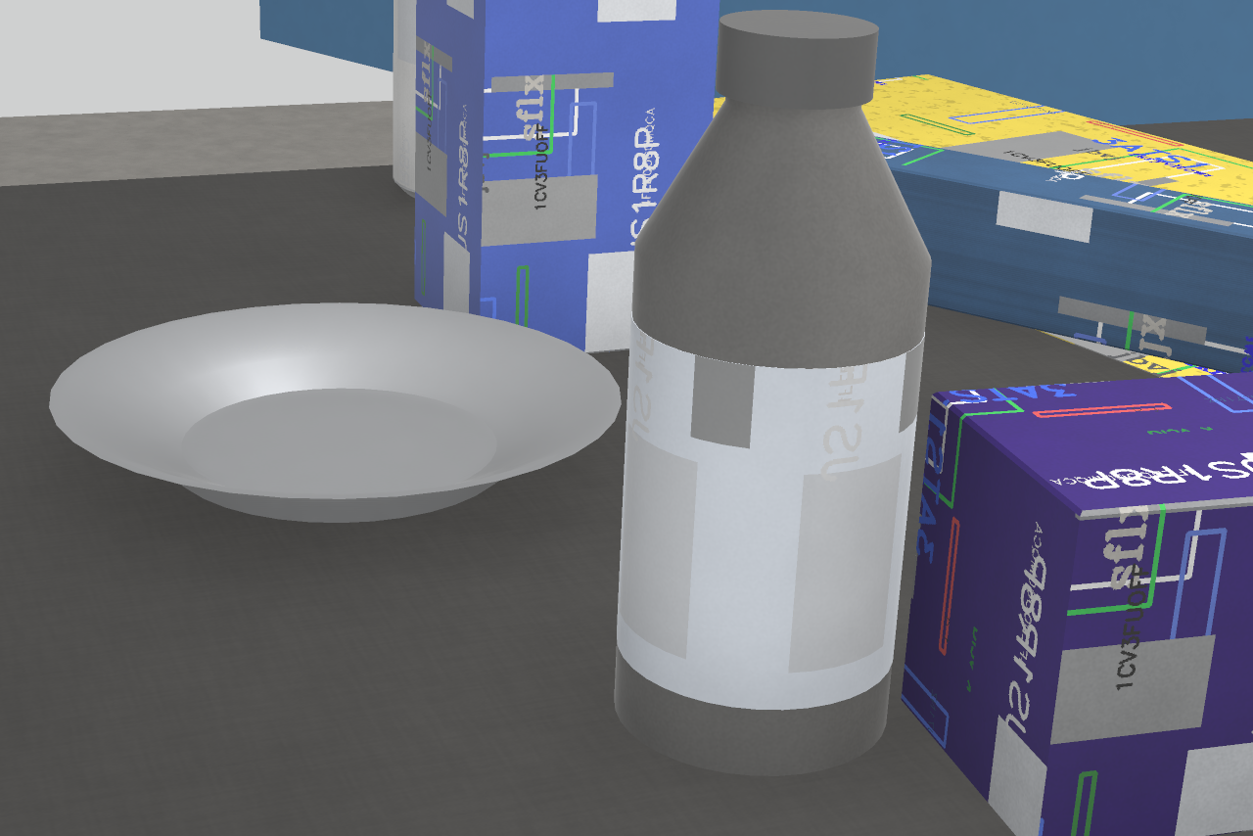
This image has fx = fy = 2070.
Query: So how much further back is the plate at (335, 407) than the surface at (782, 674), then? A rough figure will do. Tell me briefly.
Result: Around 0.18m deeper.
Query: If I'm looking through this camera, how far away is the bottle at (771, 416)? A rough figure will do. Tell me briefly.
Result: It's about 0.39m away.
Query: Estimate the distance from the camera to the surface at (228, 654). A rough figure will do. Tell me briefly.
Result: Close to 0.45m.
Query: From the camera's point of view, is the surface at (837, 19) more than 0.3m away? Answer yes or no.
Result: Yes
